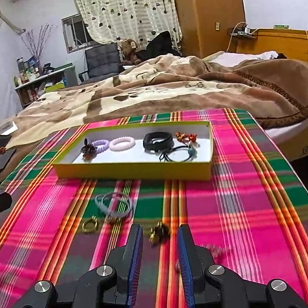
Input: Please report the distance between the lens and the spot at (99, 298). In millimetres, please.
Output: It's roughly 57 millimetres from the lens.
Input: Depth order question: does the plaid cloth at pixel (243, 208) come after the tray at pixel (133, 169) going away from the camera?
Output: nope
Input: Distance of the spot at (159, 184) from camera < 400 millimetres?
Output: yep
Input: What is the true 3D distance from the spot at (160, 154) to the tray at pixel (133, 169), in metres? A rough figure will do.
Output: 0.08 metres
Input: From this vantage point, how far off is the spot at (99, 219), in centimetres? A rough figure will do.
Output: Roughly 26 centimetres from the viewpoint.
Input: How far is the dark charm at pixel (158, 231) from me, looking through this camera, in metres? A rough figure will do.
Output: About 0.21 metres from the camera.
